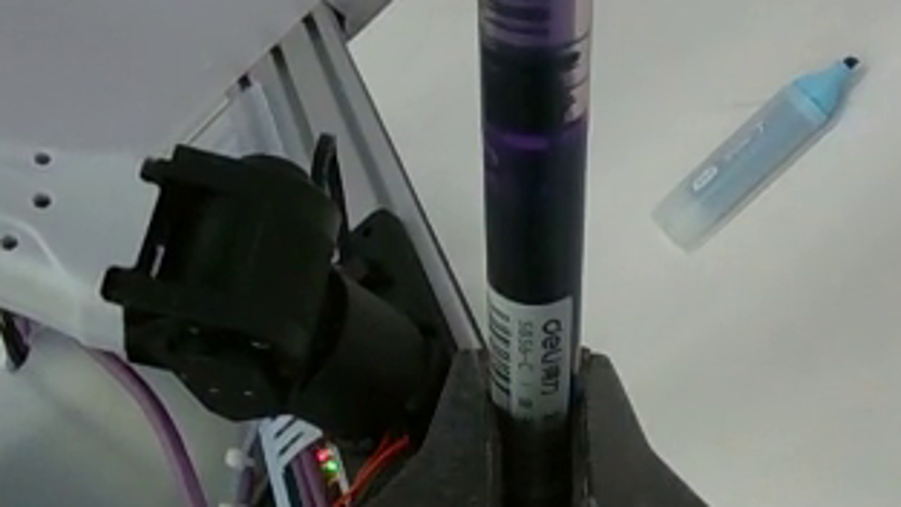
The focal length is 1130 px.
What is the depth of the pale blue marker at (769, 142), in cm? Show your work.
Real span ≈ 10.2 cm
Endpoints: (669, 233), (857, 63)
Span in the image = √((857 − 669)² + (233 − 63)²) = 253 px
Depth = focal length × real span ÷ span in the image = 1130 × 10.2 ÷ 253 = 45.6 cm
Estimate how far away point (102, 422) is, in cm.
64.9
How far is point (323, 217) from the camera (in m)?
0.435
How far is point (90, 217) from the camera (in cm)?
40.0
